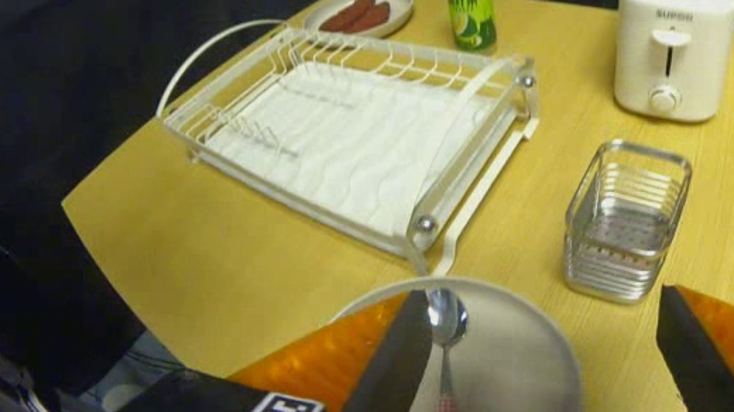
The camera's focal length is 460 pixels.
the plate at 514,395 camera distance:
0.274 metres
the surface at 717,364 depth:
0.084 metres
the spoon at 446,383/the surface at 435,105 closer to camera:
The spoon at 446,383
